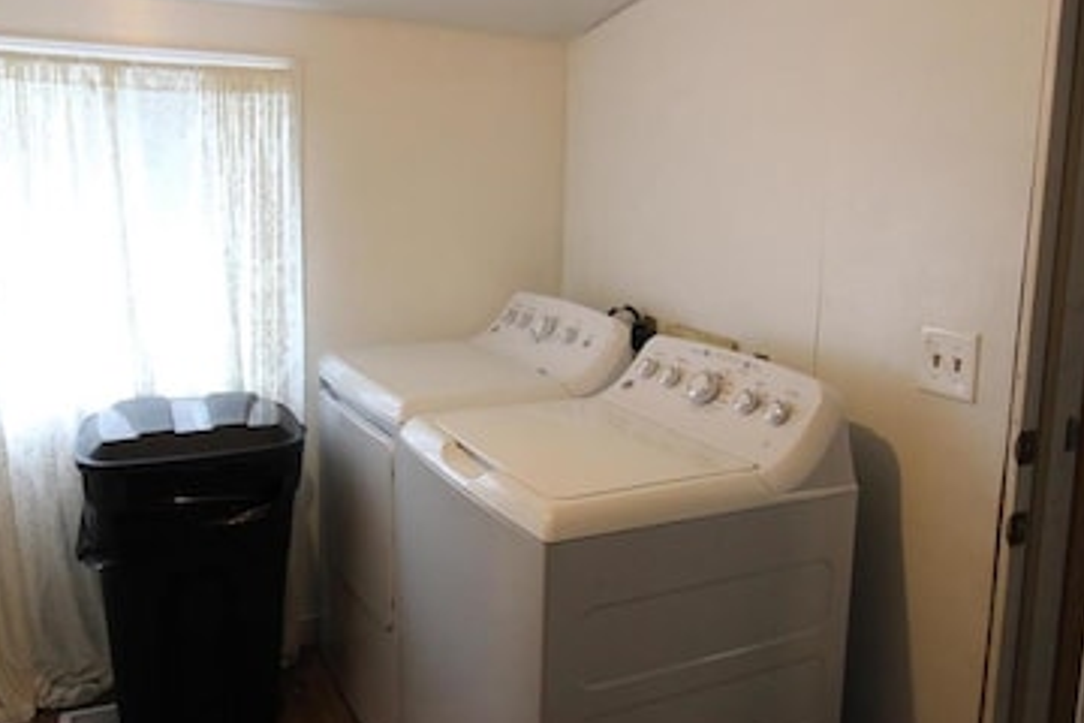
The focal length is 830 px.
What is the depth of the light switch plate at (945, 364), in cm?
153.8
